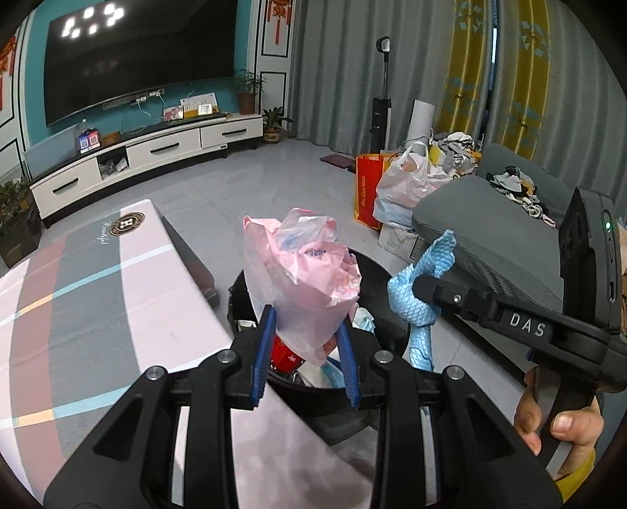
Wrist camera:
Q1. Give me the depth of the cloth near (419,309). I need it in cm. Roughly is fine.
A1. 16 centimetres

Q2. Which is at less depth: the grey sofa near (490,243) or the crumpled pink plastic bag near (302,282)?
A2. the crumpled pink plastic bag

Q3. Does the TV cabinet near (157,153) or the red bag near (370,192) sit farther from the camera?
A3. the TV cabinet

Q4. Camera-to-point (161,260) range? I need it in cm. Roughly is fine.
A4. 32 centimetres

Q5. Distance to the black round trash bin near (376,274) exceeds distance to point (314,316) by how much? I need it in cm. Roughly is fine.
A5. 24 centimetres

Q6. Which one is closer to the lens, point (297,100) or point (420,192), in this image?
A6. point (420,192)

